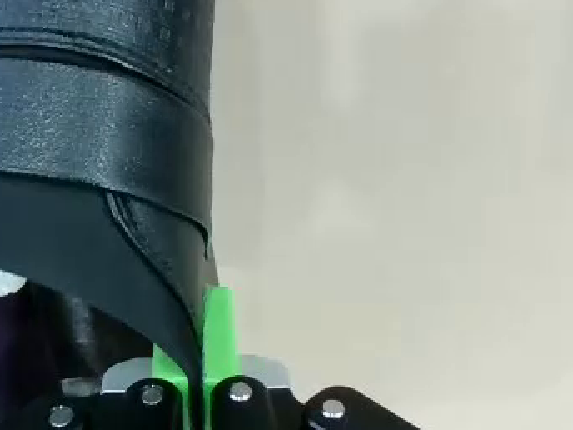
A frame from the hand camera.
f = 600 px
Report the depth value at the spot at pixel x=47, y=5.
A: 0.211m
B: 0.452m
C: 0.099m
Answer: C
I'm wondering how far the spot at pixel x=340, y=280 is from the spot at pixel x=47, y=5.
A: 0.243m
B: 0.387m
Answer: A
Say the depth of the spot at pixel x=290, y=245.
A: 0.070m
B: 0.148m
C: 0.310m
Answer: C
Estimate the true distance between the spot at pixel x=244, y=327 and the spot at pixel x=463, y=219.
A: 0.045m
B: 0.077m
C: 0.026m
D: 0.133m
Answer: D
Which of the spot at pixel x=244, y=327 and the spot at pixel x=518, y=105 is at the front, depth-wise?
A: the spot at pixel x=518, y=105
B: the spot at pixel x=244, y=327
Answer: A
What's the depth of the spot at pixel x=440, y=117 in this frame?
A: 0.176m
B: 0.277m
Answer: B
Camera-to-spot at pixel x=340, y=280 range?
A: 0.319m
B: 0.481m
Answer: A
What's the camera depth reading for the spot at pixel x=463, y=219?
A: 0.590m
B: 1.158m
C: 0.301m
Answer: C
